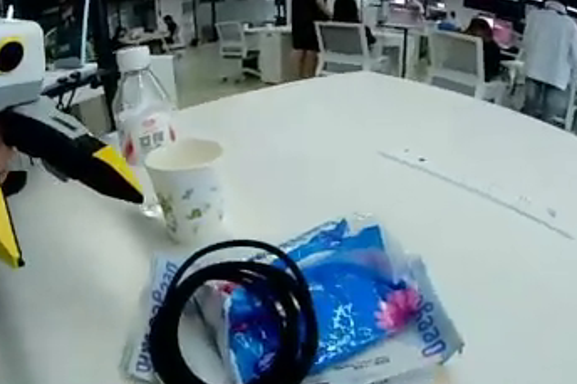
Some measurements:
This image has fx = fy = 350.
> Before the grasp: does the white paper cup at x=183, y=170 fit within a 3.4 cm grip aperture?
No.
